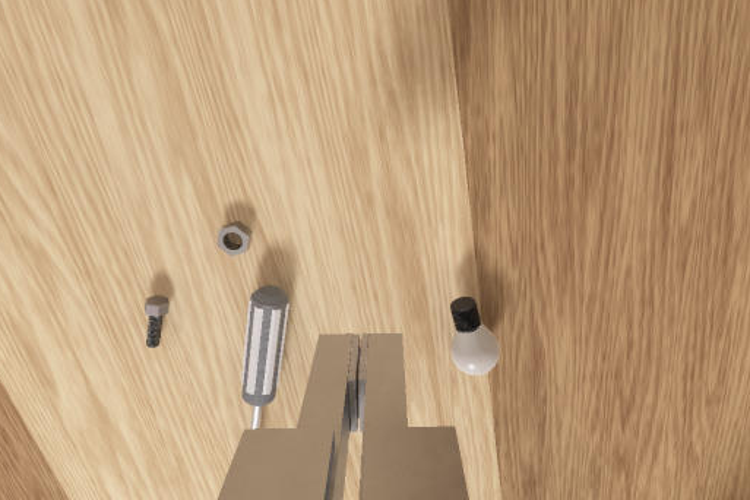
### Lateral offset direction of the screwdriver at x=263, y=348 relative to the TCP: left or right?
Left

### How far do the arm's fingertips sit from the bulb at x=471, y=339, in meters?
Roughly 0.065 meters

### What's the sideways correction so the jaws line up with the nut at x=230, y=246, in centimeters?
6.0 centimeters to the left

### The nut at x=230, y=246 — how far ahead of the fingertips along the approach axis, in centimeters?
Roughly 5.4 centimeters

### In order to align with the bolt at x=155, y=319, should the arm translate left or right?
Left

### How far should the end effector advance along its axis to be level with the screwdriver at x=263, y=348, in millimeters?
Roughly 43 millimeters

